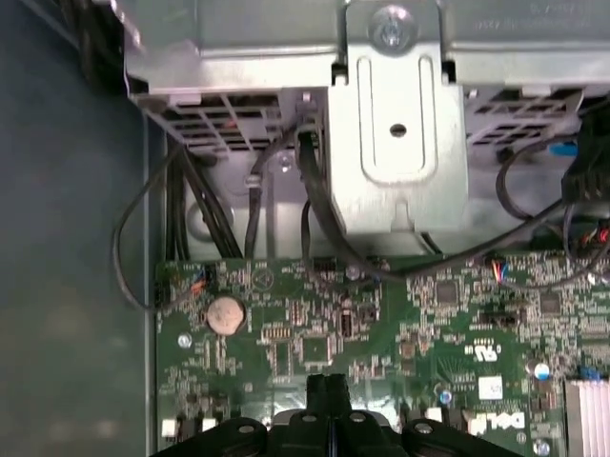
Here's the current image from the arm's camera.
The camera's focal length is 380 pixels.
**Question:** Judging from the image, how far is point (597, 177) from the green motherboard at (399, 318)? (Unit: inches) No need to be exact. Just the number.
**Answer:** 4

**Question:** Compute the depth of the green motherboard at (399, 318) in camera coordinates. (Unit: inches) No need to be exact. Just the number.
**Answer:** 8

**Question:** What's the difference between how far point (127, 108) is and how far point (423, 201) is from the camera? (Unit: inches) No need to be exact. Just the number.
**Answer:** 2

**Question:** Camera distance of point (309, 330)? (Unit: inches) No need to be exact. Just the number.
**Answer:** 8

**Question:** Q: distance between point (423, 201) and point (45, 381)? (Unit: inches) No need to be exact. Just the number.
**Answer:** 6

